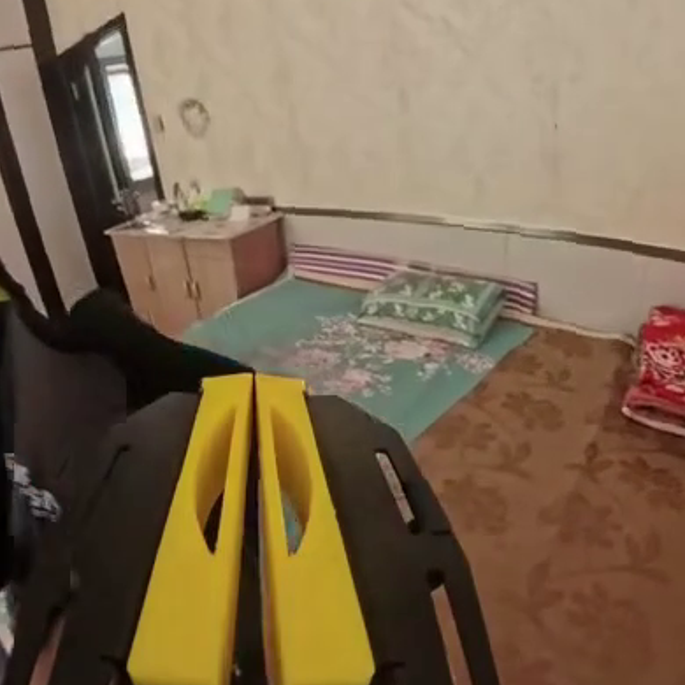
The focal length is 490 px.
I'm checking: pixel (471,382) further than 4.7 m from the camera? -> no
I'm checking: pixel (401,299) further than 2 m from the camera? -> yes
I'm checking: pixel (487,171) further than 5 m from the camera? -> no
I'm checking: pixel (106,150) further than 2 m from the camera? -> yes
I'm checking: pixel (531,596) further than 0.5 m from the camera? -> yes
